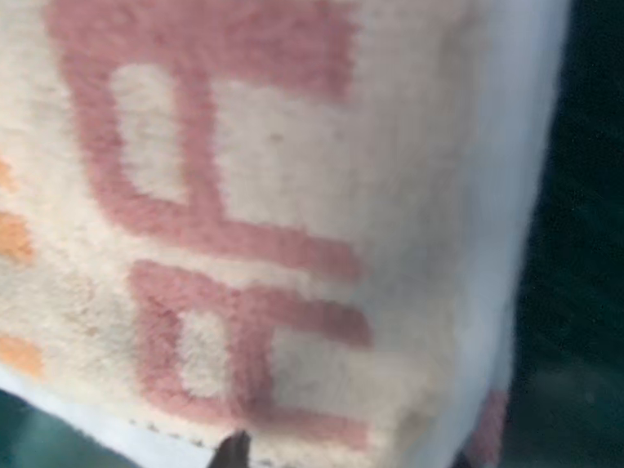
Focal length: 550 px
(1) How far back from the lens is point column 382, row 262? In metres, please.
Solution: Point column 382, row 262 sits about 0.070 meters away.
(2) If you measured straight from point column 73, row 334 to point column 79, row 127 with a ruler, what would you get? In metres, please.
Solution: Approximately 0.045 meters.
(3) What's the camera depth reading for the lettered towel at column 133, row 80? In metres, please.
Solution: The lettered towel at column 133, row 80 sits about 0.068 meters away.
